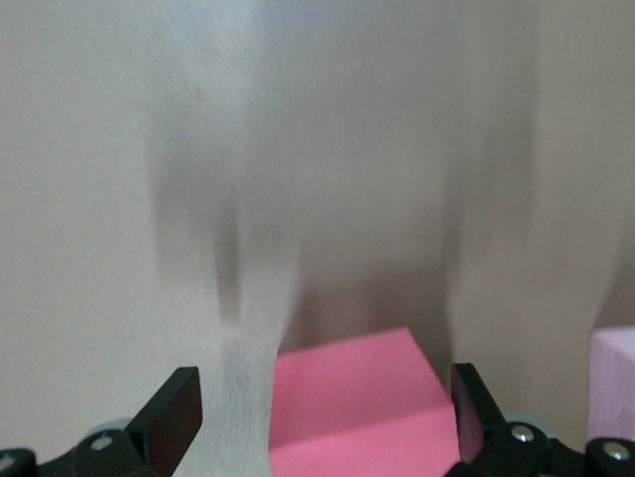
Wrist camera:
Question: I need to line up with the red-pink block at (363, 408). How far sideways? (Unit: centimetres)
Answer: 1.3 cm to the right, roughly.

